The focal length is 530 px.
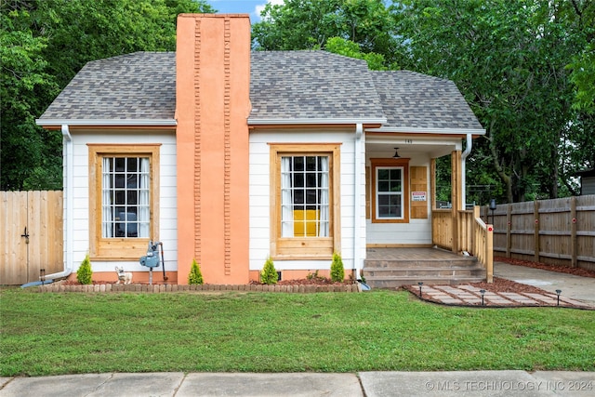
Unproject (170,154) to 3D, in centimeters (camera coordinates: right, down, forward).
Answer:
(-239, -82, 993)

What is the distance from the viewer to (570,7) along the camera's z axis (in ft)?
23.9

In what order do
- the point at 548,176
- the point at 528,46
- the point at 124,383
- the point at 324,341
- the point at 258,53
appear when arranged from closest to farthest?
the point at 124,383
the point at 324,341
the point at 258,53
the point at 528,46
the point at 548,176

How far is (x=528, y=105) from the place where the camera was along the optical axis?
16.9 metres

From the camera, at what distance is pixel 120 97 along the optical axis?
10.6 meters

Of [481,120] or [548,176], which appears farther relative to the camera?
[548,176]

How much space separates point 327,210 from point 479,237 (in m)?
3.07

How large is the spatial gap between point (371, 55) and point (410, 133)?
9.67 m

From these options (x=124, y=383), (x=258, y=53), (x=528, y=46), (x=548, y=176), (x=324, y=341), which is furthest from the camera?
(x=548, y=176)

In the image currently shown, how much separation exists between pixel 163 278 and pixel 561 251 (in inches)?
386

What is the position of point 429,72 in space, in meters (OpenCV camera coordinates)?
(4.78, -4.56, 19.00)

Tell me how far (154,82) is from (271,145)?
3348 mm

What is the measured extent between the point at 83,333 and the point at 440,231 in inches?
353

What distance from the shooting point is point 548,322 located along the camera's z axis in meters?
6.39

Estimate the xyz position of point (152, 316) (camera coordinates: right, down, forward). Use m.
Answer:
(-1.88, 1.54, 6.86)

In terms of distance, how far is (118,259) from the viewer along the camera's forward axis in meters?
9.85

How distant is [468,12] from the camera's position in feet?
56.9

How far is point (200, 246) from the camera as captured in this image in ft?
31.2

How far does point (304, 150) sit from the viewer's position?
32.5 feet

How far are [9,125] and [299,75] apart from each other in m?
9.36

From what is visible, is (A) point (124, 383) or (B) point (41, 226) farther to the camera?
(B) point (41, 226)

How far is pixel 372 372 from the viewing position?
14.8ft

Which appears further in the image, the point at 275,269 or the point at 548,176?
the point at 548,176
